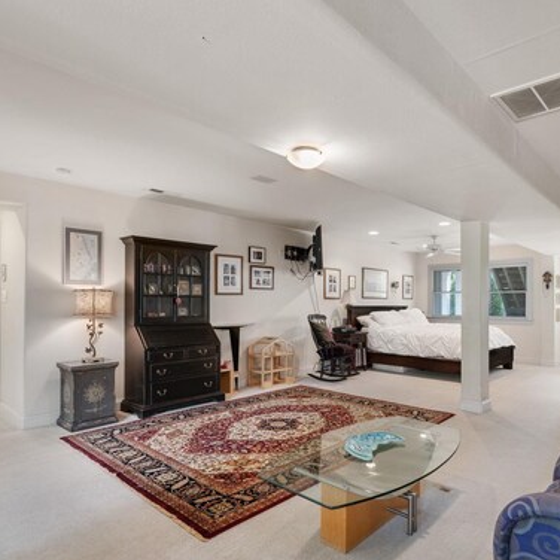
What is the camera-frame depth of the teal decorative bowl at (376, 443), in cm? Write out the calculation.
Edges: (343, 450), (403, 441)
Physical size parallel to the image plane ≈ 35.0 cm
Apparent size = √((403 − 343)² + (450 − 441)²) = 61 px
Focal length ≈ 410 px
Distance from the camera = focal length × physical size ÷ apparent size = 410 × 35.0 ÷ 61 = 235.2 cm
